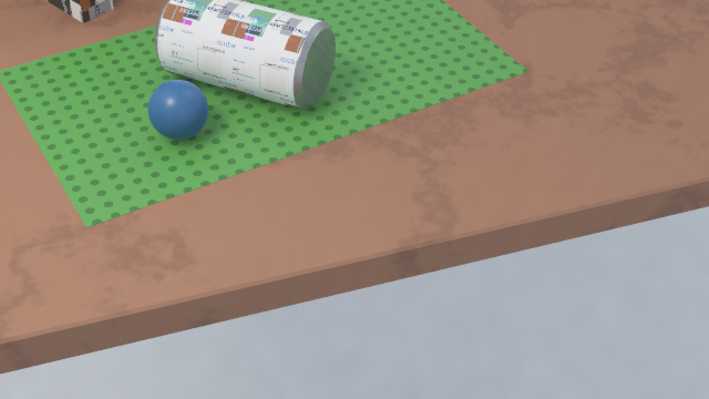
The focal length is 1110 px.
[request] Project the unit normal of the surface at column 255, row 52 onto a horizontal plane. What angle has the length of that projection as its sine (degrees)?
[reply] 55 deg
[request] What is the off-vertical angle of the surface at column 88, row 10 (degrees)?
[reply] 0 deg
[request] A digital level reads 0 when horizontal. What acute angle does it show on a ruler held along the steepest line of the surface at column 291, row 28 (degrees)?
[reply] 10 deg
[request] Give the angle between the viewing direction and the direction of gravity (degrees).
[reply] 49 deg
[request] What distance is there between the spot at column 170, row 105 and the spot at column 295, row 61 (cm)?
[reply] 9.3 centimetres
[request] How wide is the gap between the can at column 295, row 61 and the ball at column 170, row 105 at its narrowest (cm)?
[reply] 2.1 centimetres
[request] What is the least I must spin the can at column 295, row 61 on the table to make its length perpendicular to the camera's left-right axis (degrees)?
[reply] 66 deg
